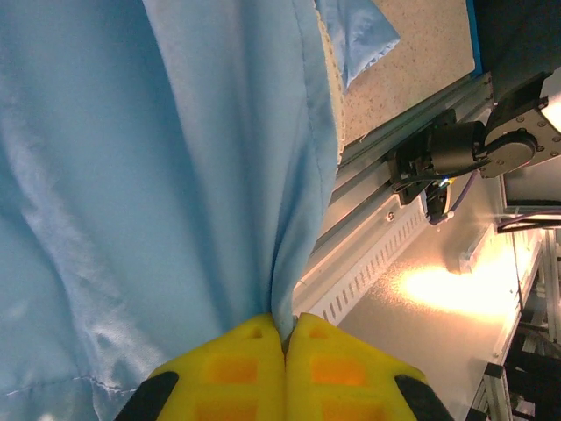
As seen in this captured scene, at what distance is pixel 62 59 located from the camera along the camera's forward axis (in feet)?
0.50

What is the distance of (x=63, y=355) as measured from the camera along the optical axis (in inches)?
6.64

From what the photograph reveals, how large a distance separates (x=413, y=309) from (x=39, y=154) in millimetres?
429

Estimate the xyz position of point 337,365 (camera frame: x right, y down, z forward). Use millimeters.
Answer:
(12, 32, 70)

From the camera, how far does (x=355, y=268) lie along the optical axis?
35.1cm

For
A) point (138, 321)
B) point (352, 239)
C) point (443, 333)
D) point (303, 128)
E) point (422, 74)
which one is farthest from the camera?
point (443, 333)

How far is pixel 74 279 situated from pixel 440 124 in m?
0.46

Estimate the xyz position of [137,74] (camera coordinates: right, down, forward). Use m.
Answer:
(-0.071, -0.067, 0.167)

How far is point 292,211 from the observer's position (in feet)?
0.33

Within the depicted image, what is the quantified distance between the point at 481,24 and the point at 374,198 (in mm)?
480

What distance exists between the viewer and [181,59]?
153 mm

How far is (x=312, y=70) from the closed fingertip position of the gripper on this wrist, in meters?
0.09

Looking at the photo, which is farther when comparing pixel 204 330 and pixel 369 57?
pixel 369 57

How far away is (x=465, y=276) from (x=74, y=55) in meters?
0.61

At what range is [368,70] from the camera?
363 millimetres

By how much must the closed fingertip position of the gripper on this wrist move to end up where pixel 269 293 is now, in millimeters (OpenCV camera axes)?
(-4, -11, 3)

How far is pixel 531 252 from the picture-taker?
90.5 centimetres

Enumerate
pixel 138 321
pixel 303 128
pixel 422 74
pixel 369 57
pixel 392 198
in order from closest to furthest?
pixel 303 128 → pixel 138 321 → pixel 369 57 → pixel 392 198 → pixel 422 74

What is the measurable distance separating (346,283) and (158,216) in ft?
0.72

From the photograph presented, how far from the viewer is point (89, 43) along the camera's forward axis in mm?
157

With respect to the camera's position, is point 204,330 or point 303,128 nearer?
point 303,128

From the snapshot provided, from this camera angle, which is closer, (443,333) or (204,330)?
(204,330)

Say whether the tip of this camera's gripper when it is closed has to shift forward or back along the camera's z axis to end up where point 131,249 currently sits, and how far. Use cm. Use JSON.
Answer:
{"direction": "forward", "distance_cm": 8.3}

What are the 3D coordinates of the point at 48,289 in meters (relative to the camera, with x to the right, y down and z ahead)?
(-0.112, 0.039, 0.163)

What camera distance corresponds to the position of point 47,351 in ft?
0.54

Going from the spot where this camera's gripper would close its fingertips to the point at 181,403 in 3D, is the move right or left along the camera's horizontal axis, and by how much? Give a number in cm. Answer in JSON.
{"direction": "left", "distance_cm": 1.7}

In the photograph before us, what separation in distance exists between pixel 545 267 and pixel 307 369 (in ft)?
4.19
